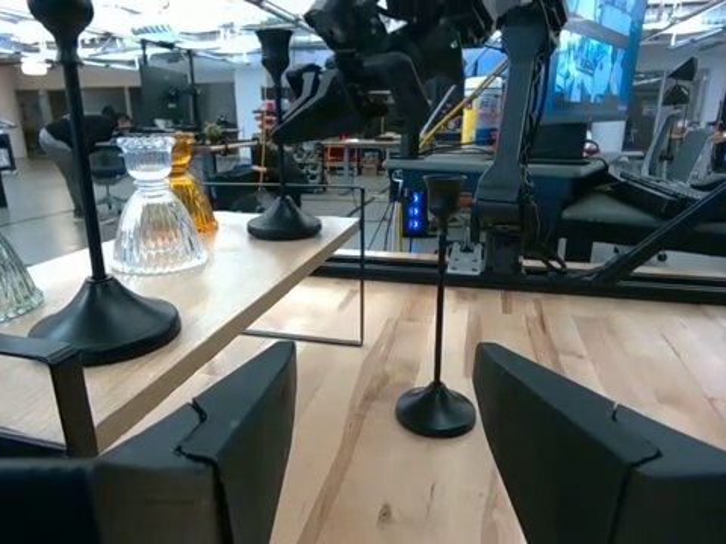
The additional distance from the camera to pixel 109,345, beyond pixel 236,407, is 156 millimeters.
Between pixel 563,401 and pixel 52,354, the object deeper in the scene is pixel 52,354.
The straight-line distance between pixel 109,345 and pixel 52,354 is 66 millimeters.
